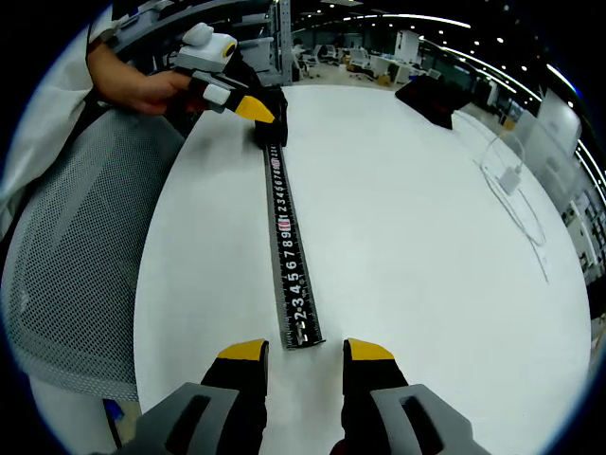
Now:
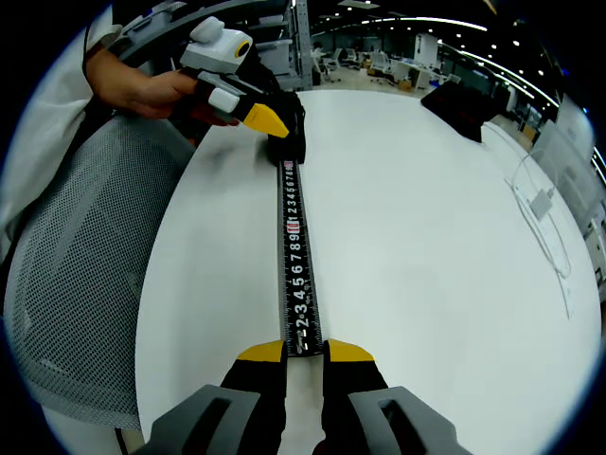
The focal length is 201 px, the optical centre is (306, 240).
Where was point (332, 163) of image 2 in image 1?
[313, 147]
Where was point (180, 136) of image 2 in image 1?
[170, 128]
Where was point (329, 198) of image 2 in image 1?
[311, 174]
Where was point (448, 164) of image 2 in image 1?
[418, 147]
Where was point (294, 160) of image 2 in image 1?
[277, 144]
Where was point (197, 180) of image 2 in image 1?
[189, 164]
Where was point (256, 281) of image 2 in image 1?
[250, 241]
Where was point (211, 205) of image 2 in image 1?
[205, 184]
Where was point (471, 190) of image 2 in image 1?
[439, 168]
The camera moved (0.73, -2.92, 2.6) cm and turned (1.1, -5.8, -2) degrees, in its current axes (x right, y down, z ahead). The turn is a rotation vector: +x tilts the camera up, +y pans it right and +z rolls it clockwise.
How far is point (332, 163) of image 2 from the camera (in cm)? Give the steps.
Same point in image 1: (313, 147)
Lens distortion: too large to triangulate
Depth: about 22.9 cm
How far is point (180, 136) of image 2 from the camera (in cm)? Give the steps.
Same point in image 1: (170, 128)
Lens distortion: too large to triangulate
Depth: about 28.5 cm
